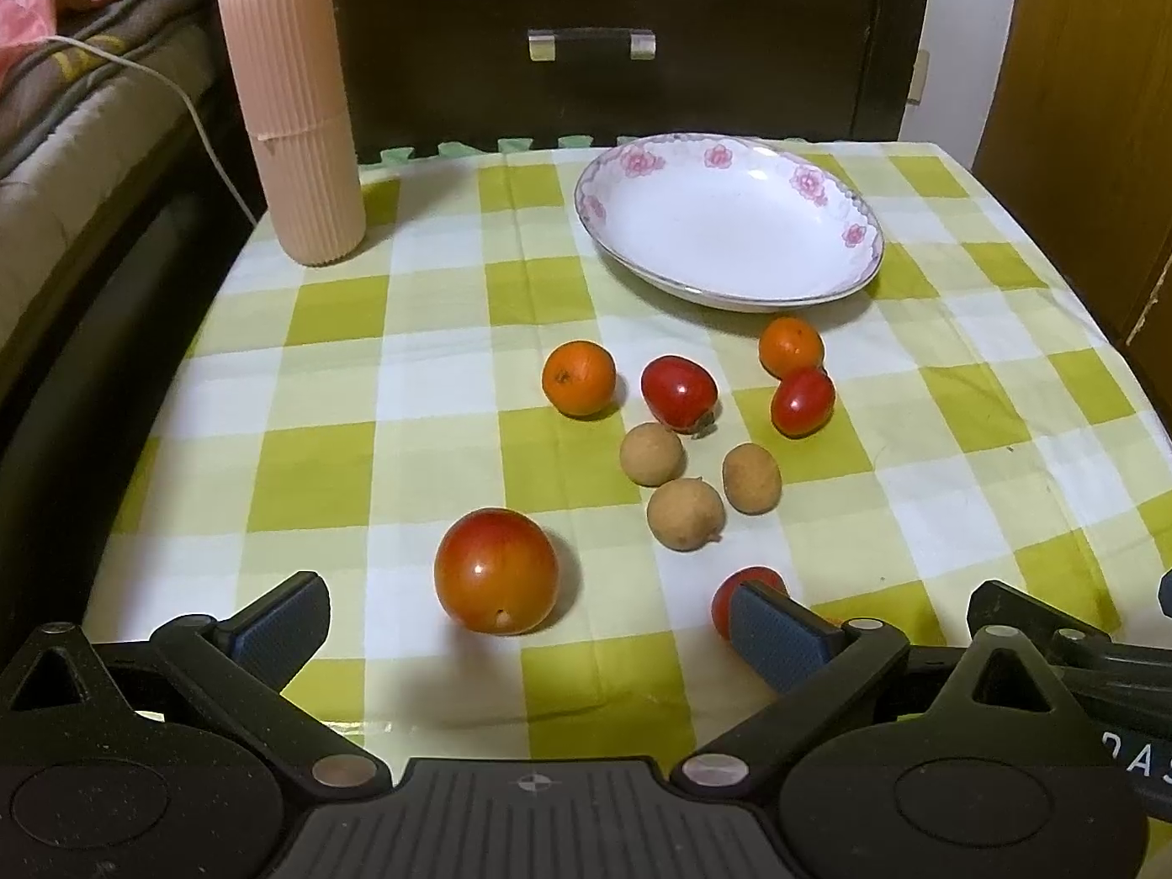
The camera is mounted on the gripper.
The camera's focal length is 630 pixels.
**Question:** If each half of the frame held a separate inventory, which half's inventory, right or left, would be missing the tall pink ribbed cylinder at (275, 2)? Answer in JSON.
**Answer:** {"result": "right"}

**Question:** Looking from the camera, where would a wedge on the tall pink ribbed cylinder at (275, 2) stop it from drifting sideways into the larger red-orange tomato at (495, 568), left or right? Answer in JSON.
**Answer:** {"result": "right"}

